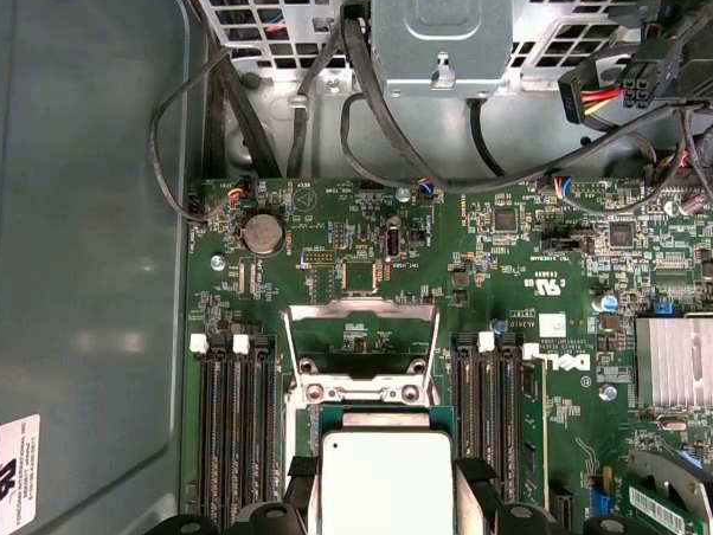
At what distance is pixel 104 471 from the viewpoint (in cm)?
16.7

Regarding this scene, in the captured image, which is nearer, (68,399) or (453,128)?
(68,399)

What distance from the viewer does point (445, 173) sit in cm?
25.3

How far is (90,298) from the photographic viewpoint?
0.161 metres

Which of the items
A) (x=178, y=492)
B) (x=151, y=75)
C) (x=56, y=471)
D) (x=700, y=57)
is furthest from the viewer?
(x=178, y=492)

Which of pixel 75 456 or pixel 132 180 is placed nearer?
pixel 75 456

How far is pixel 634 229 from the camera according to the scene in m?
0.236

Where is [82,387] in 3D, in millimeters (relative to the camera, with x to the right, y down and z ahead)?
(-93, 41, 155)

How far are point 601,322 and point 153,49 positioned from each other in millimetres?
247

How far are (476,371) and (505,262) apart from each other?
0.056 m

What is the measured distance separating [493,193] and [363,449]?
0.150m

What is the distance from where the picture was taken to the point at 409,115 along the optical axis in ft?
0.848

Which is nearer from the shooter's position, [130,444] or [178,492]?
[130,444]

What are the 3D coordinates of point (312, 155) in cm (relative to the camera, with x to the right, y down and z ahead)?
(-2.5, -6.2, 26.0)

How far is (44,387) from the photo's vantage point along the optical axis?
0.449 feet

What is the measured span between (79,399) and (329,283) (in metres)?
0.120

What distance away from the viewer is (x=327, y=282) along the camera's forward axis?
23.7 centimetres

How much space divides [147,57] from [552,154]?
20.6 cm

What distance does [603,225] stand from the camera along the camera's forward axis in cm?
23.7

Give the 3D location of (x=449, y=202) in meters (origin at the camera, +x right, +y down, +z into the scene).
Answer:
(0.047, -0.033, 0.240)

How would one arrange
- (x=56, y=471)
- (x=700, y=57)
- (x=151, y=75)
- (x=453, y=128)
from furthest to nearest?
(x=453, y=128) > (x=151, y=75) > (x=700, y=57) > (x=56, y=471)

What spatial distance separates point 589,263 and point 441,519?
153 mm

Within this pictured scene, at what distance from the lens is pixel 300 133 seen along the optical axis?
26.0 cm
